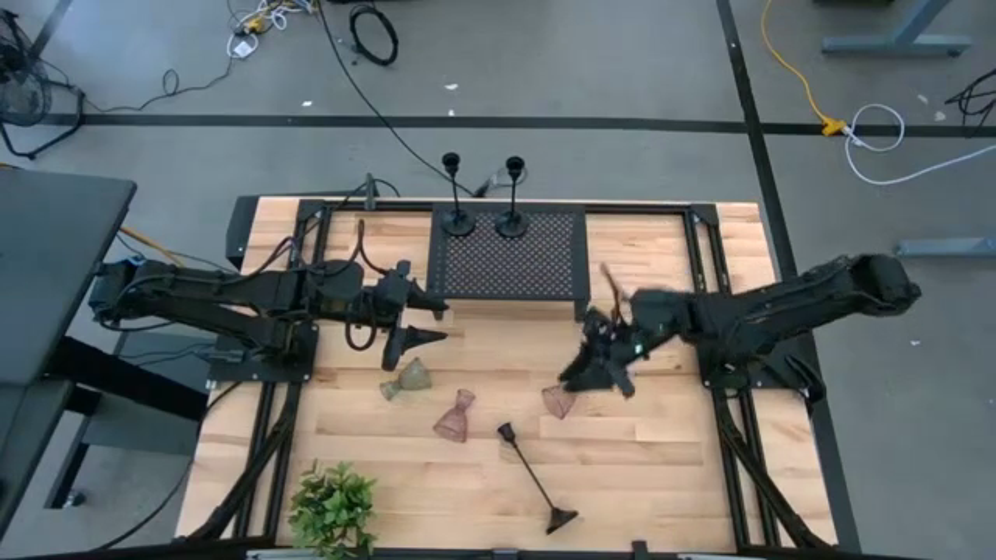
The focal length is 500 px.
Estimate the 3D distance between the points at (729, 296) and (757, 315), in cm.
4.7
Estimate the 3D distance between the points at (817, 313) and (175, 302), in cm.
102.3
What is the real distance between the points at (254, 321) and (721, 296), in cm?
79.3
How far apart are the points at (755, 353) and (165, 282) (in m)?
0.954
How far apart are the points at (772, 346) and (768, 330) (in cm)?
4.1
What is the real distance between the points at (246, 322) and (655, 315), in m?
0.694
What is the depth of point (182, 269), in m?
0.708
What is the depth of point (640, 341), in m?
0.777
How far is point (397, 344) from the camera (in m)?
0.742
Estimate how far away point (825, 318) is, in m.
0.774
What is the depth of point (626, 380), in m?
0.720
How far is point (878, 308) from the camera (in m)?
0.683
